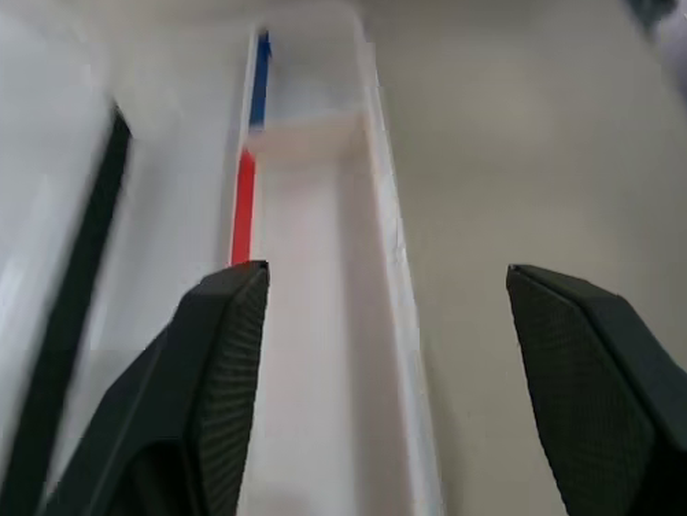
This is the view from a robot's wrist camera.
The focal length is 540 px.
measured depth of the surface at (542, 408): 85 mm
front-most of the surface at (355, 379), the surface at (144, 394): the surface at (144, 394)
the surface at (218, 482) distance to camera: 67 mm
